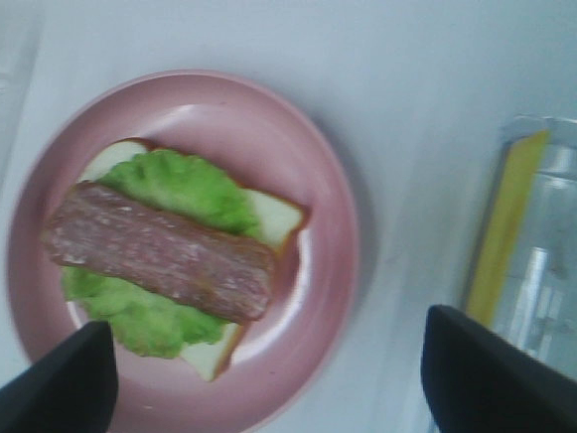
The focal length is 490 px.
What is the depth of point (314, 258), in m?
0.283
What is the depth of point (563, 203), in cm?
27.0
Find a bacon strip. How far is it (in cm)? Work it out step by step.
Location: (155, 248)
Opposite edges: (52, 215), (271, 287)
Apparent size = √((271 − 52)² + (287 − 215)²) = 231 px
True size ≈ 13.4 cm
Distance from the camera = focal length × true size ÷ apparent size = 490 × 13.4 ÷ 231 = 28.4 cm
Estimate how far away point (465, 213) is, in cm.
27.9
